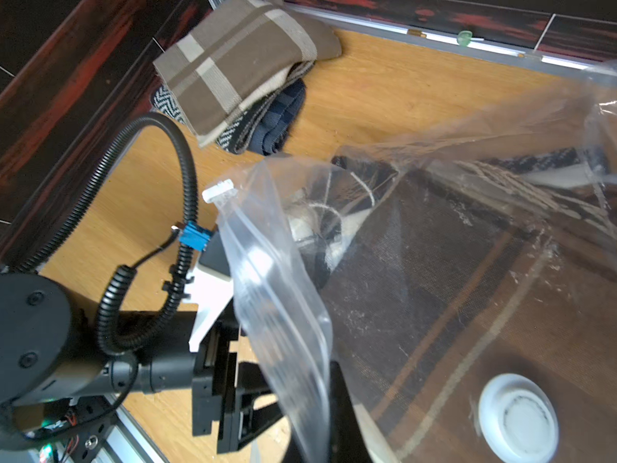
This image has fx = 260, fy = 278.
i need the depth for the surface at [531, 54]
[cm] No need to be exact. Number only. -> 39
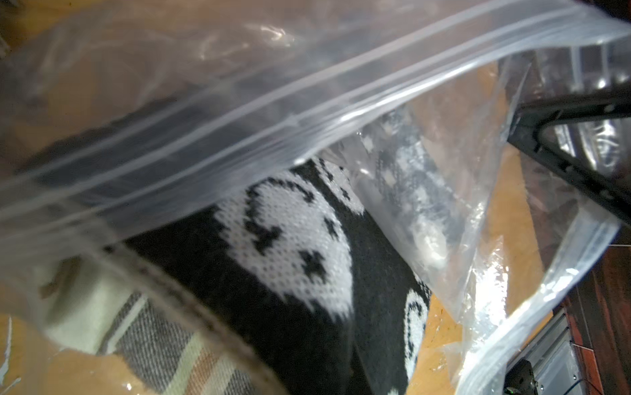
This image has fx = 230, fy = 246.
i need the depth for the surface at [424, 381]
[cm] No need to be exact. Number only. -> 31
